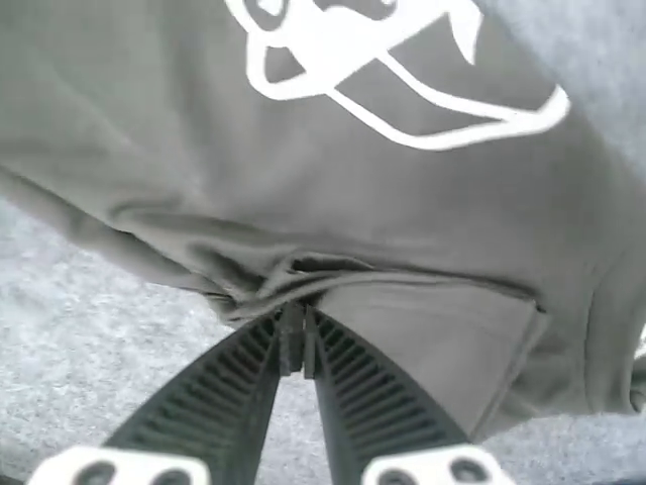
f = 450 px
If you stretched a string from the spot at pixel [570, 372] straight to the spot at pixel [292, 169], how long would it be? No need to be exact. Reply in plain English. Just about 0.15 metres.
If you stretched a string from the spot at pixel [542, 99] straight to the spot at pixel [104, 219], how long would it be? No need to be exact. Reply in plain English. Close to 0.17 metres.
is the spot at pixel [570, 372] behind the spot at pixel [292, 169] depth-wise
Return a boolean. True
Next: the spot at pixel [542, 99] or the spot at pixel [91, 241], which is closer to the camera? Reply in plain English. It looks like the spot at pixel [542, 99] is nearer.
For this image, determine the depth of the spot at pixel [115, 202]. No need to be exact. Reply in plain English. 0.18 metres from the camera.
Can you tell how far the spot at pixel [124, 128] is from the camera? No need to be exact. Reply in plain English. Roughly 0.17 metres.
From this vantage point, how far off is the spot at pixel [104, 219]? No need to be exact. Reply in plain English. That's 0.18 metres.
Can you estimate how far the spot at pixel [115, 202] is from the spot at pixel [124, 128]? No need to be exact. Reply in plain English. That's roughly 0.03 metres.
